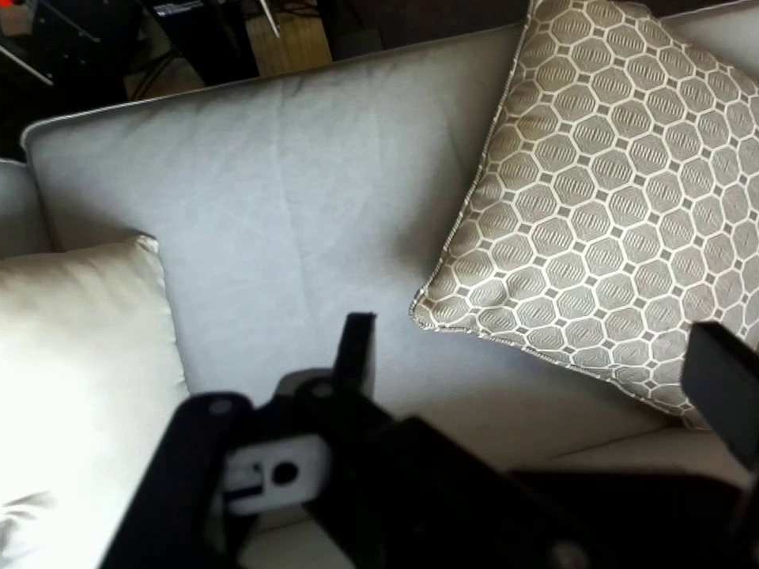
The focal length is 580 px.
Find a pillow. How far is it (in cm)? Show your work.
Pixel: (628, 190)
Endpoints: (569, 369), (697, 46)
Apparent span = √((697 − 569)² + (369 − 46)²) = 347 px
Physical span ≈ 42.7 cm
Distance = focal length × physical span / apparent span = 580 × 42.7 / 347 = 71.4 cm
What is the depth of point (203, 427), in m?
0.107
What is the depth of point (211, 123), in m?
0.756
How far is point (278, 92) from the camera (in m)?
0.773
